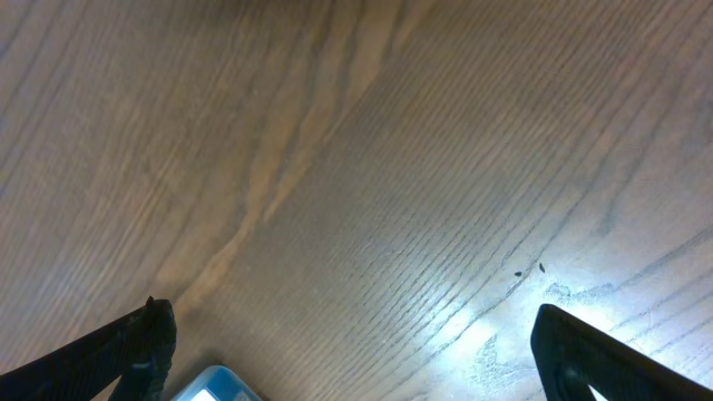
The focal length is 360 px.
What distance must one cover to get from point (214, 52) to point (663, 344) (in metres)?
0.360

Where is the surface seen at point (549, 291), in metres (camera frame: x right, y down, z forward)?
(0.132, 0.062, 0.242)

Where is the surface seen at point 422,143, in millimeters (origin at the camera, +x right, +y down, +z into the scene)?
(45, -37, 237)

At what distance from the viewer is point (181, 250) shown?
0.290 metres

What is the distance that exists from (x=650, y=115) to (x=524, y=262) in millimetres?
113

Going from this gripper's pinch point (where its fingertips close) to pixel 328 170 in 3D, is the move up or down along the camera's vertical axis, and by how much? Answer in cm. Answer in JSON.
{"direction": "up", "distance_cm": 5.4}

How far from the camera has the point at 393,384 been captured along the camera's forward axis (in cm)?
28.1

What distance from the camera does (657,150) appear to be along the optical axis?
212 millimetres

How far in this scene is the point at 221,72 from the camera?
252 millimetres

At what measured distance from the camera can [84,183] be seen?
0.293 metres

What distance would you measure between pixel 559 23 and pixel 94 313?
42.4 cm

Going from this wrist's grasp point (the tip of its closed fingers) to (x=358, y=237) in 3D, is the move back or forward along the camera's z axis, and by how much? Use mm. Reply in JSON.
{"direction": "forward", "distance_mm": 165}

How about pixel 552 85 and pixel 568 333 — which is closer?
pixel 568 333

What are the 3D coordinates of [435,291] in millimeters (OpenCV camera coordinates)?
(58, 66, 257)

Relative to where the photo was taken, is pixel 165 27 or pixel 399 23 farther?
pixel 165 27

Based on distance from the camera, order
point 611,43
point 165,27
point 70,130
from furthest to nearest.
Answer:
1. point 70,130
2. point 165,27
3. point 611,43

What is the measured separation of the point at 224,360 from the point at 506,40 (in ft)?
1.054

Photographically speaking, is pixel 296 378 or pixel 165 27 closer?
pixel 165 27

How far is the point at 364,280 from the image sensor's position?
0.872ft

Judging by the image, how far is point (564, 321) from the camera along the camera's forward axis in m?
0.083

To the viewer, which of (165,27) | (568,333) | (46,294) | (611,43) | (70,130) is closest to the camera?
(568,333)

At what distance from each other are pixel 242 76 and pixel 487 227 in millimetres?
196

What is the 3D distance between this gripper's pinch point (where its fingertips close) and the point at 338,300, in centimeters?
18.4

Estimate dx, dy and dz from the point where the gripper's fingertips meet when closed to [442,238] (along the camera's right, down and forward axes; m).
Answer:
(0.062, -0.007, 0.153)

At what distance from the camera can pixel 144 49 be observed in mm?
258

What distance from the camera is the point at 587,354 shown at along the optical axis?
0.074 meters

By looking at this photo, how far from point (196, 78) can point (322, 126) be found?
0.321ft
